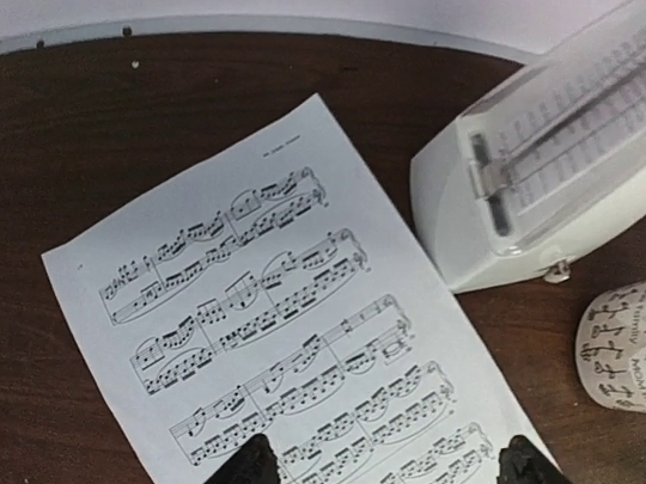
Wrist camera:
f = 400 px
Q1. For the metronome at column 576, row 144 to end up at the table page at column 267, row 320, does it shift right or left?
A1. left

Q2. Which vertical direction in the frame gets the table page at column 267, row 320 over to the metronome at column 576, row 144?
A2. up

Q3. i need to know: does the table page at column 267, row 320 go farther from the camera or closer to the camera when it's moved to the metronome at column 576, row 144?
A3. closer

